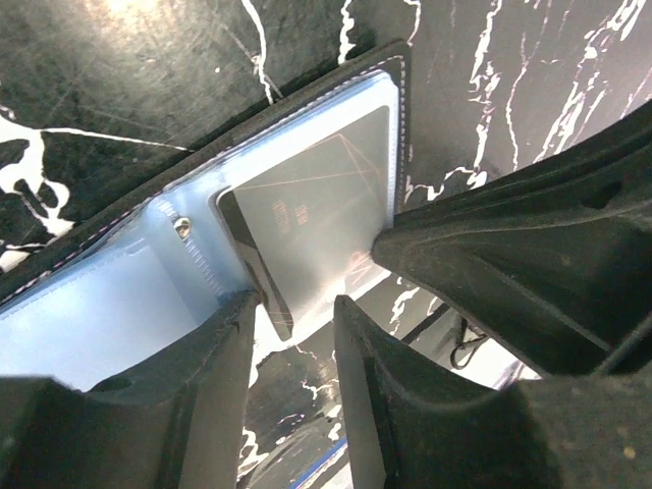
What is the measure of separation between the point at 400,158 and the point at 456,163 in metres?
0.048

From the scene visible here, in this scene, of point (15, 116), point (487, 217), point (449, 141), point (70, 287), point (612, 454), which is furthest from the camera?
point (449, 141)

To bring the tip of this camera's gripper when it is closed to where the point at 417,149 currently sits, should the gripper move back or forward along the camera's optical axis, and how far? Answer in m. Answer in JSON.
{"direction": "forward", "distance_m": 0.023}

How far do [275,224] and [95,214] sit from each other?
0.166 feet

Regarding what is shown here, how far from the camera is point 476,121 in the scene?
18.8cm

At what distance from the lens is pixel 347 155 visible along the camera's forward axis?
0.132m

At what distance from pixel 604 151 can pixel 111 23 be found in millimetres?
120

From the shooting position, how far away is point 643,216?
10.6cm

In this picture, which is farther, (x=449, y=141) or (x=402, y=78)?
(x=449, y=141)

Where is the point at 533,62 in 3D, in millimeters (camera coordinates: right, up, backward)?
(88, 77, -192)

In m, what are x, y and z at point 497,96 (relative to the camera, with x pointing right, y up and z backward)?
(0.071, 0.062, -0.188)

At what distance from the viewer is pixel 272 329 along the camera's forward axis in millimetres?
163

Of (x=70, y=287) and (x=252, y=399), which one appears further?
(x=252, y=399)

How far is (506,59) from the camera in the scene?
17.6cm

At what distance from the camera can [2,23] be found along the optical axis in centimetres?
6.8

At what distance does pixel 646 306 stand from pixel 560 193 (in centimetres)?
3.5

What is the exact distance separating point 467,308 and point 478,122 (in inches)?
3.26

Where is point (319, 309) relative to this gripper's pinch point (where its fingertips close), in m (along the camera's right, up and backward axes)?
(0.009, -0.006, -0.025)

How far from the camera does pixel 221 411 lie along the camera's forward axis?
0.302 ft

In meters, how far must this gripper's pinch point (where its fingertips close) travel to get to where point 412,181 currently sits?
0.073

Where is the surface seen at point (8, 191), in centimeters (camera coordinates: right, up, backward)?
(-6.2, 1.1, -8.2)

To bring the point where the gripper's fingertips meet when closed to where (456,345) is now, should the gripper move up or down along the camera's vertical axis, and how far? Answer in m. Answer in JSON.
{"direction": "down", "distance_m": 0.066}

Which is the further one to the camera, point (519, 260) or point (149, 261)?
point (519, 260)

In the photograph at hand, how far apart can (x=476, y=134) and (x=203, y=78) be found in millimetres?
136

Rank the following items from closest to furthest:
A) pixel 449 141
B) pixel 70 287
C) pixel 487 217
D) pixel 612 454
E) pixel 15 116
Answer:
pixel 612 454
pixel 15 116
pixel 70 287
pixel 487 217
pixel 449 141

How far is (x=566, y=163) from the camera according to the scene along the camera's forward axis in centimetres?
12.6

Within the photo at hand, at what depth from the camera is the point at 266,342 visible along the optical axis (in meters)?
0.170
